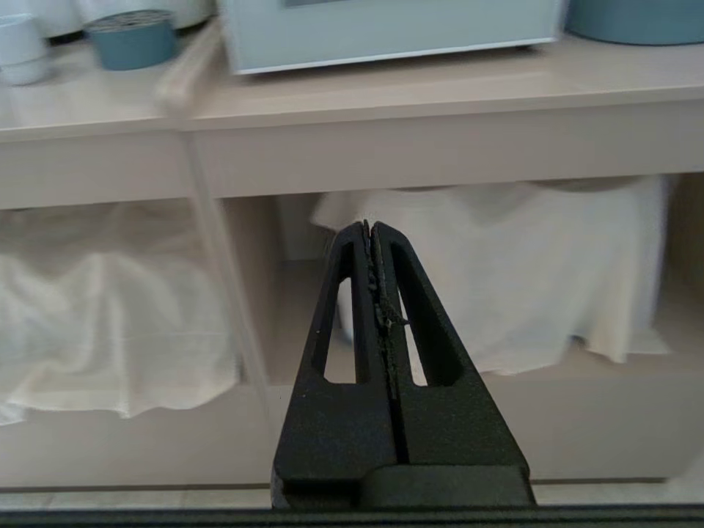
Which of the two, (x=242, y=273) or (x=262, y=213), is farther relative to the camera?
(x=262, y=213)

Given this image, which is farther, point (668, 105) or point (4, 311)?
point (4, 311)

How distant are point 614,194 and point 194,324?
2.246ft

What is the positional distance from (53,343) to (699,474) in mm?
1366

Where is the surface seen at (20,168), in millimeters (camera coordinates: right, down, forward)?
(-381, -110, 525)

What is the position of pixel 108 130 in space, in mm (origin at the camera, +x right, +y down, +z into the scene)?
(-262, -144, 499)

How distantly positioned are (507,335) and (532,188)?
0.811 feet

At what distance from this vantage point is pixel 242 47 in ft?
1.712

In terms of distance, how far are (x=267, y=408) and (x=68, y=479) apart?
564 mm

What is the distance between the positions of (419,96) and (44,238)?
0.704 metres

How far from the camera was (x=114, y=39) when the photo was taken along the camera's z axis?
1.994 feet

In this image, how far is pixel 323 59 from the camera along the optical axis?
0.543 metres

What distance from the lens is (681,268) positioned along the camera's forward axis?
0.963 m

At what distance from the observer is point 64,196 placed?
55.3cm

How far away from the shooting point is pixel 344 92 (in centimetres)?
51.8

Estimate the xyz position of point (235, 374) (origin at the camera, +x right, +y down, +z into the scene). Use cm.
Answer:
(-20.2, 19.0, 81.1)

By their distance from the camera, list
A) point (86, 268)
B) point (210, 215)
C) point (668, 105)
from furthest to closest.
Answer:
point (86, 268) → point (210, 215) → point (668, 105)

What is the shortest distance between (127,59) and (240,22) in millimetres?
213

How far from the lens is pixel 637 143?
521mm

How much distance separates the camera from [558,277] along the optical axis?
75.2cm

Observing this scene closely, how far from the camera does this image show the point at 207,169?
0.537 meters

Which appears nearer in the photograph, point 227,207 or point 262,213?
point 227,207

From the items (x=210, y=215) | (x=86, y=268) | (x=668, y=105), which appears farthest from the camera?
(x=86, y=268)
